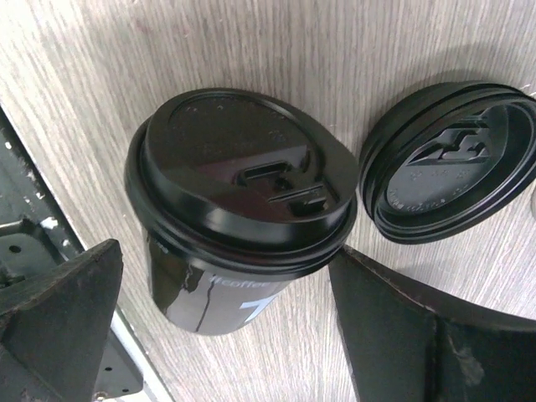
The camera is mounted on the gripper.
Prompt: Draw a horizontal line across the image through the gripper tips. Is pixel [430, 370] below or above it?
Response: In the image, pixel [430, 370] is below the gripper tips.

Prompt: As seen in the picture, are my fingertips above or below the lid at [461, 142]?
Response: In the picture, the fingertips are below the lid at [461, 142].

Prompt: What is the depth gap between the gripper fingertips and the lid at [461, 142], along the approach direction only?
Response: The lid at [461, 142] is 51 millimeters ahead.

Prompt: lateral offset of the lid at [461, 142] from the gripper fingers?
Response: Should be 114 millimeters right.

